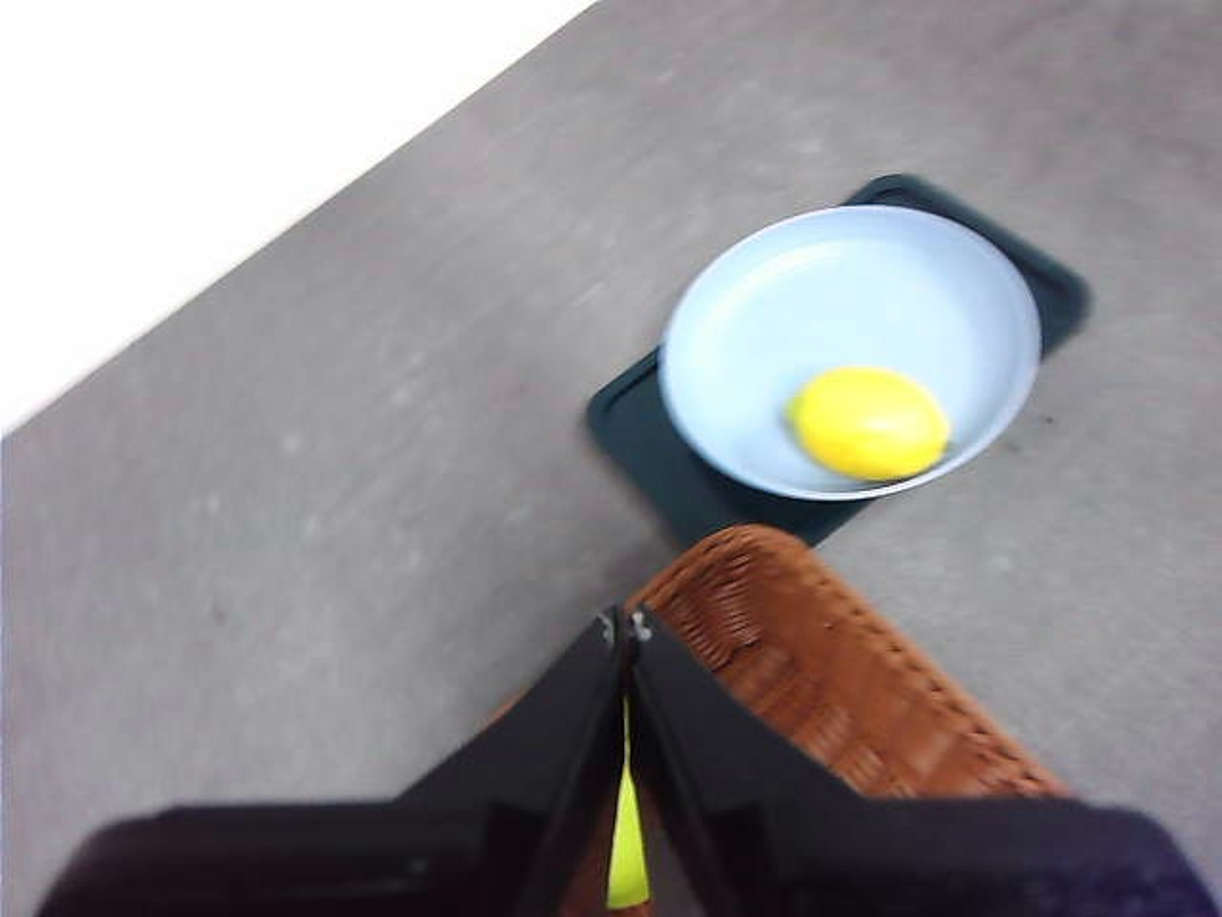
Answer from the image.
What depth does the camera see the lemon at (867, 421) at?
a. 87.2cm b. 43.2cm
b. 43.2cm
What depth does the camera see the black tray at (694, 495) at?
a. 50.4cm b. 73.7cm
a. 50.4cm
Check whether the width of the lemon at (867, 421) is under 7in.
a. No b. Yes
b. Yes
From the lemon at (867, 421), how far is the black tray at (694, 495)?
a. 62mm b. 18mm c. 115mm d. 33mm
c. 115mm
